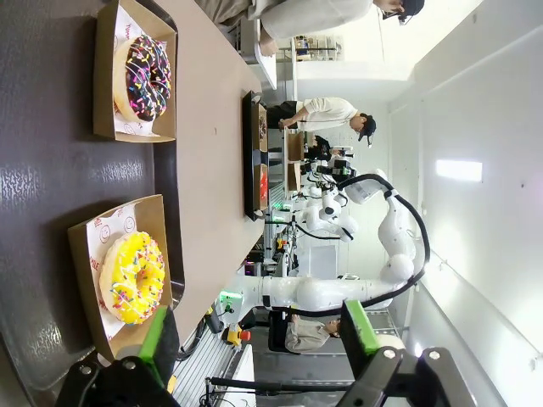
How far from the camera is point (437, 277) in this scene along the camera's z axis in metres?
3.166

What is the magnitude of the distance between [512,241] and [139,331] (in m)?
2.494

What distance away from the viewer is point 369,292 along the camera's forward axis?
1000 millimetres

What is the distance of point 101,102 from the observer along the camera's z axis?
9.33 inches

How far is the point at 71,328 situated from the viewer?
22.1 cm

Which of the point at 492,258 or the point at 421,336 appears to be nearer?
the point at 492,258

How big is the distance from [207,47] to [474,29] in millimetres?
2792

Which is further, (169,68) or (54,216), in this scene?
(169,68)

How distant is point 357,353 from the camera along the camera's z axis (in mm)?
103

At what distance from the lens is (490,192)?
83.93 inches

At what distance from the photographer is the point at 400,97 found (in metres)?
4.257

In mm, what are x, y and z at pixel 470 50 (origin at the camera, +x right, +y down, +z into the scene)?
(1929, -1504, 2171)

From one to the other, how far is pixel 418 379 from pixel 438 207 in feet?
12.296

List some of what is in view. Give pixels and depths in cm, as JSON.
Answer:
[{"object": "yellow sprinkled donut", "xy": [132, 277], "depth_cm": 27.1}, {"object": "dark purple sprinkled donut", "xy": [147, 76], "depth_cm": 27.3}]

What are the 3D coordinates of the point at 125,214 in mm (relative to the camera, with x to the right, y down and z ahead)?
(-151, 5, 309)

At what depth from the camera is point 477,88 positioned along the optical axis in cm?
219.9

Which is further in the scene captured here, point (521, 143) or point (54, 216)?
point (521, 143)

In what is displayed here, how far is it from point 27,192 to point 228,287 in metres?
0.959
